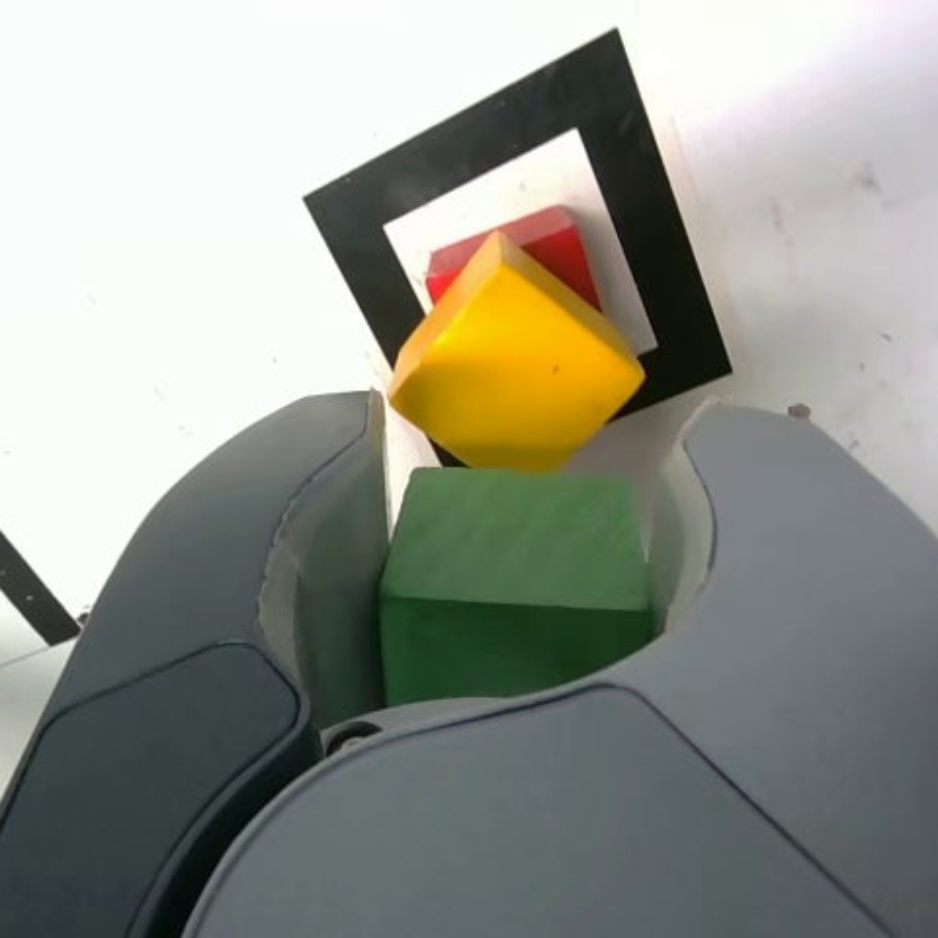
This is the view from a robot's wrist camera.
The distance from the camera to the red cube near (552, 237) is one hundred eighty-eight millimetres.
